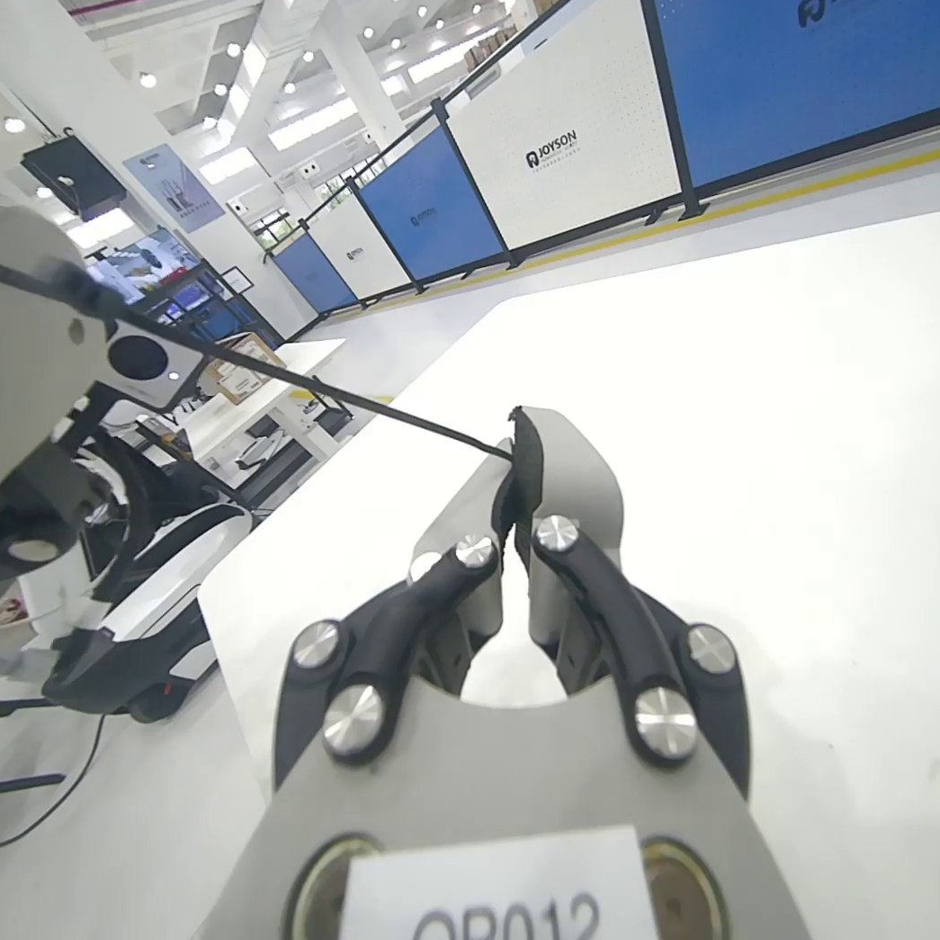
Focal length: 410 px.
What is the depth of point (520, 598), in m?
0.24
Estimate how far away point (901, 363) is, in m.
0.24
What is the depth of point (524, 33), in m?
2.03
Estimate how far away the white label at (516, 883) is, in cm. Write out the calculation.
Physical size ≈ 3.2 cm
Edge pixels: (347, 883), (645, 883)
Size in the image = 645 - 347 = 298 px
Depth = focal length × physical size / size in the image = 410 × 3.2 / 298 = 4.4 cm
